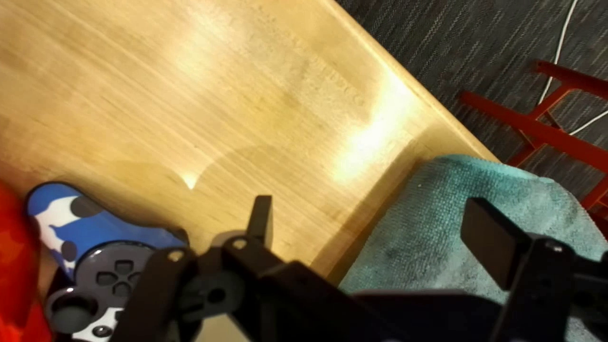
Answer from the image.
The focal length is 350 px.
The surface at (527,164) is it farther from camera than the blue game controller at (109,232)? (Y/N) Y
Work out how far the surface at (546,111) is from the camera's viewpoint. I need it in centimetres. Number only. 112.4
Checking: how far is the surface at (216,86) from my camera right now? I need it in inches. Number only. 7.8
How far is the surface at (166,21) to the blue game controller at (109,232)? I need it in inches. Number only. 4.5
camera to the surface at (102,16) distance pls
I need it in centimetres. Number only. 17.9
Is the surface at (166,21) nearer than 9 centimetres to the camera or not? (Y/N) N
